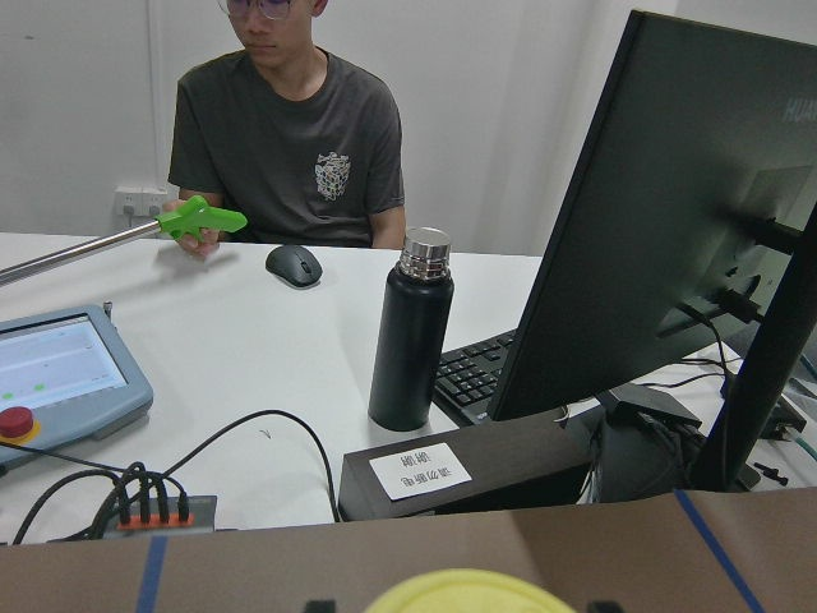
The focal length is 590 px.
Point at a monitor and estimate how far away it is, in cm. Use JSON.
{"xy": [693, 173], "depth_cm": 43.5}
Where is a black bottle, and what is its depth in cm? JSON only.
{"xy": [418, 284], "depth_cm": 58.3}
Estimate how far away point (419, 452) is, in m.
0.543
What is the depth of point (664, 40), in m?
0.343
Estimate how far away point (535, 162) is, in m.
2.109
